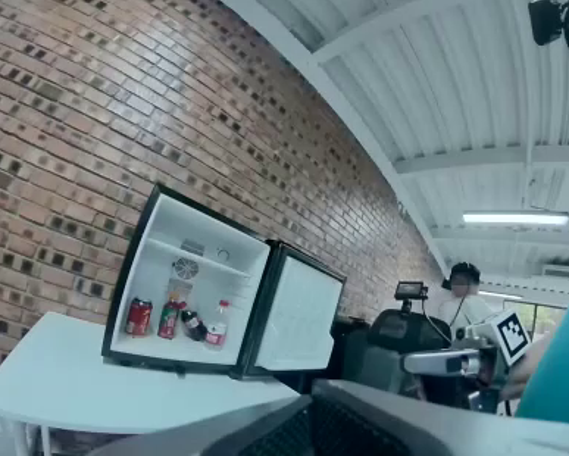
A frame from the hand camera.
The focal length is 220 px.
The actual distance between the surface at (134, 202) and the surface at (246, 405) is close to 80.2 cm.
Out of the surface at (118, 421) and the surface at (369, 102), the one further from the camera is the surface at (369, 102).
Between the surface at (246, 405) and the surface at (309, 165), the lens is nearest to the surface at (246, 405).
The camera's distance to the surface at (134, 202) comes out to 79.0 cm.
